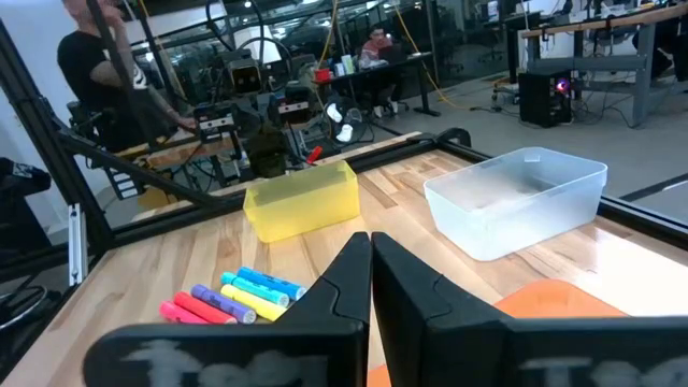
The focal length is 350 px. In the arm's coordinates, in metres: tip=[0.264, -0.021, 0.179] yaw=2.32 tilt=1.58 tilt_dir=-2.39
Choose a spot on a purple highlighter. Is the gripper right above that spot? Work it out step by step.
Purple highlighter: at (211, 297)
Where the gripper would land: below the picture
Error right in the picture ≈ -0.220 m
Error up in the picture ≈ 0.257 m
Picture right, in the arm's axes = (cos(yaw), sin(yaw)) = (cos(2.32), sin(2.32)) = (-0.681, 0.732)
Picture up, in the arm's axes = (-sin(yaw), cos(yaw)) = (-0.732, -0.681)
Move = error right × picture right + error up × picture up = -0.220 × (-0.681, 0.732) + 0.257 × (-0.732, -0.681) = (-0.038, -0.336) m
New position = tip + move = (0.264, -0.021) + (-0.038, -0.336) = (0.226, -0.357) m
Distance to move = √((-0.038)² + (-0.336)²) = 0.338 m
Lined up (within 0.02 m)? 0.338 ≥ 0.02, so no
